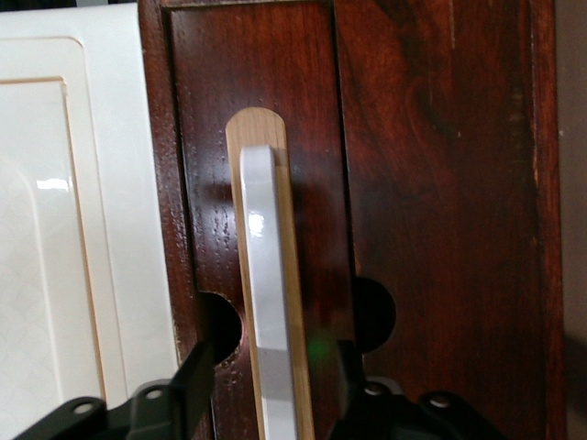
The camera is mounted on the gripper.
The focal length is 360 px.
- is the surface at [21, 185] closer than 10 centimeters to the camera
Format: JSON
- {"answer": false}
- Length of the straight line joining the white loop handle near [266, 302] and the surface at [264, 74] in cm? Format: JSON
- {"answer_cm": 10.7}
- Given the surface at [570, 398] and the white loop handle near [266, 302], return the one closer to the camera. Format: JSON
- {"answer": "white loop handle near [266, 302]"}
